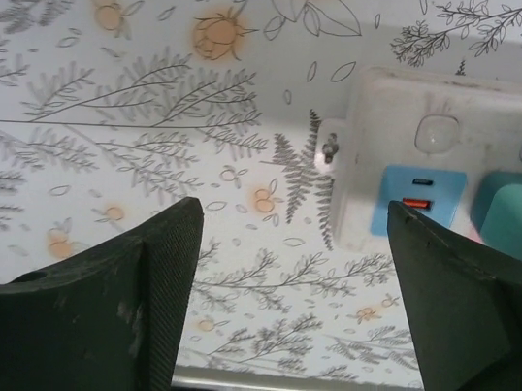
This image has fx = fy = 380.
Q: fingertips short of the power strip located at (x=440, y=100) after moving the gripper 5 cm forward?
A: no
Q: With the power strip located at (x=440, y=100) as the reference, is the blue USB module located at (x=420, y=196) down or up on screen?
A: down
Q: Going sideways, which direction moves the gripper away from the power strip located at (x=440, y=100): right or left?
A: left
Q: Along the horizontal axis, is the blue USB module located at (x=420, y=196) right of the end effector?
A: yes
